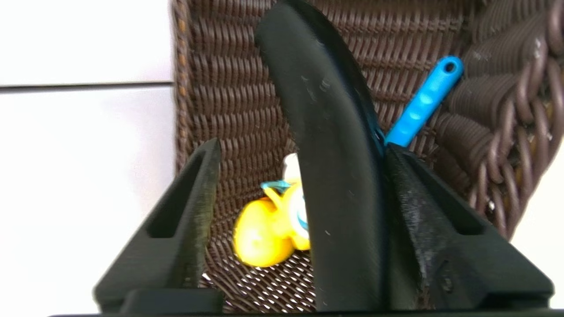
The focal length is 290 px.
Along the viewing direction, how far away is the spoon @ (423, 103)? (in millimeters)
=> 176 mm
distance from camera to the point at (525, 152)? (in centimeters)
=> 9.0 cm
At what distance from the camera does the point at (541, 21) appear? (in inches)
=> 3.5 in
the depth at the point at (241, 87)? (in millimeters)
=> 218 mm
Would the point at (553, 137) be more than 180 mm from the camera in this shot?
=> no
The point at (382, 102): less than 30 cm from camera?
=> yes
